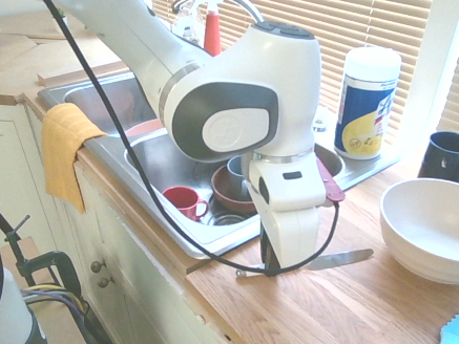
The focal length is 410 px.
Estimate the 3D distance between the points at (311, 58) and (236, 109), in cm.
9.6
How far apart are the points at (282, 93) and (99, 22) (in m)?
0.196
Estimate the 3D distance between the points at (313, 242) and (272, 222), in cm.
5.8
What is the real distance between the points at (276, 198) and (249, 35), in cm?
16.9
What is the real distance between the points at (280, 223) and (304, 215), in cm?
2.8
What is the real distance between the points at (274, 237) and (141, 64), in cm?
25.2
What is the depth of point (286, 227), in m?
0.454
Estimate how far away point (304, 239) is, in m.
0.463
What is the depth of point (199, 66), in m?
0.414
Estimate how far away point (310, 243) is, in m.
0.468
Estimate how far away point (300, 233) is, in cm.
45.9
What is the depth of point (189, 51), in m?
0.460
